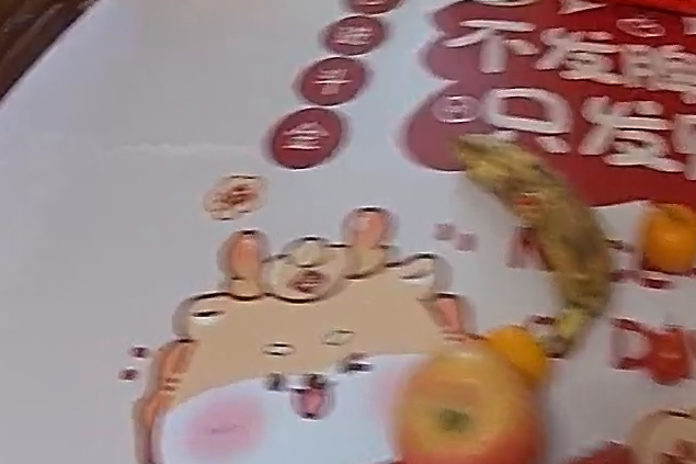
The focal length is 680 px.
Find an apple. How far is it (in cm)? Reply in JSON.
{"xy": [471, 426], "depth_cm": 26.5}
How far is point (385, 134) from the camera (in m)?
0.444
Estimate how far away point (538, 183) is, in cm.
36.8
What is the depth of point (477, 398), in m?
0.268
